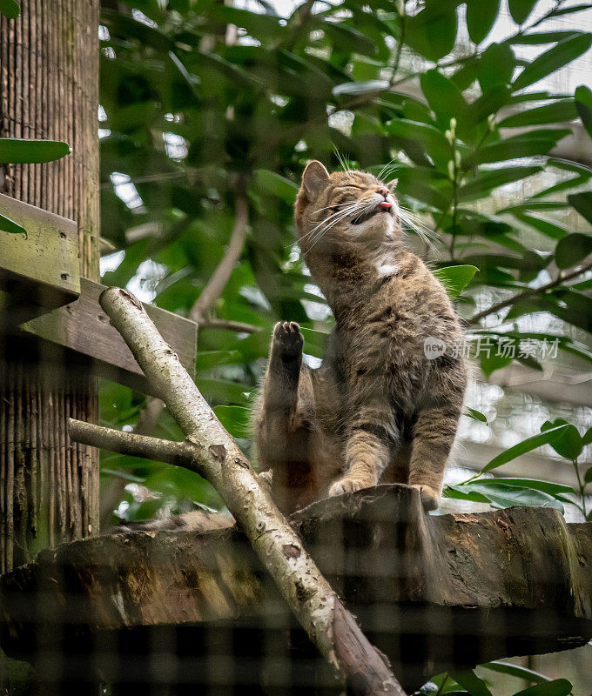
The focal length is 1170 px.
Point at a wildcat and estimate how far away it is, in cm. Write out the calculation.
Location: (363, 357)
Edges: (355, 490), (366, 174)
Apparent span = √((366 - 355)² + (490 - 174)²) = 316 px
Real span ≈ 42.0 cm
Distance = focal length × real span / apparent span = 1170 × 42.0 / 316 = 155.5 cm
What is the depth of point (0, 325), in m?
1.47
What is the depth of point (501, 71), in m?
1.88
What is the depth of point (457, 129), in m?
1.88
